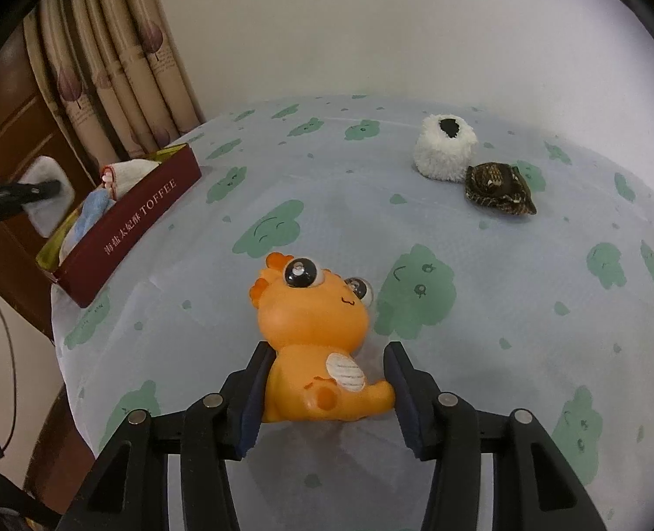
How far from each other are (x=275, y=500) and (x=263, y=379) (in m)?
0.065

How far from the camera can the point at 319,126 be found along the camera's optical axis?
355 millimetres

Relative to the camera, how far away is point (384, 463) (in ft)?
0.299

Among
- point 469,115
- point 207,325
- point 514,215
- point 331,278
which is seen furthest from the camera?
point 469,115

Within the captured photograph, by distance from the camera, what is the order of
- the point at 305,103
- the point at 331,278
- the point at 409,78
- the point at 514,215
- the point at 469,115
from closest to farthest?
1. the point at 331,278
2. the point at 514,215
3. the point at 469,115
4. the point at 409,78
5. the point at 305,103

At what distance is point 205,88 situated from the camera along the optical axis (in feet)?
2.111

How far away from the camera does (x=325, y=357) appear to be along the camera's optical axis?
0.092 metres

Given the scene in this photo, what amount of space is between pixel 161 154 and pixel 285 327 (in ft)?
1.228

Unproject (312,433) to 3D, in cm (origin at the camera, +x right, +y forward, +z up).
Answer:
(-0.7, 10.6, -7.7)

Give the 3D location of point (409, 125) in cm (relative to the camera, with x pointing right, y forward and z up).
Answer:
(11.0, 31.3, 18.9)

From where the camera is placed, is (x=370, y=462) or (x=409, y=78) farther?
(x=409, y=78)

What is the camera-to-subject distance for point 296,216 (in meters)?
0.213

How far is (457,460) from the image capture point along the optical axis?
4.8 cm

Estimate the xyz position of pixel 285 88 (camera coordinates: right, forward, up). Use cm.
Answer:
(-9.5, 52.2, 41.3)

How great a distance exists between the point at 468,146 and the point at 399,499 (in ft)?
0.808

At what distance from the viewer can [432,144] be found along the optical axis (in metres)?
0.203

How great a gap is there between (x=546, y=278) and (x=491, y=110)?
0.348 meters

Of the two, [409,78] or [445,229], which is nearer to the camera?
[445,229]

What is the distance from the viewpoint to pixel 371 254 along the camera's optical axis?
0.173 meters

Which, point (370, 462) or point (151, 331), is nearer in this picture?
point (370, 462)

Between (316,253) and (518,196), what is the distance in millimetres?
165

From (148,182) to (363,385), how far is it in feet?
0.968

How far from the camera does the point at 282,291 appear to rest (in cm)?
10.4
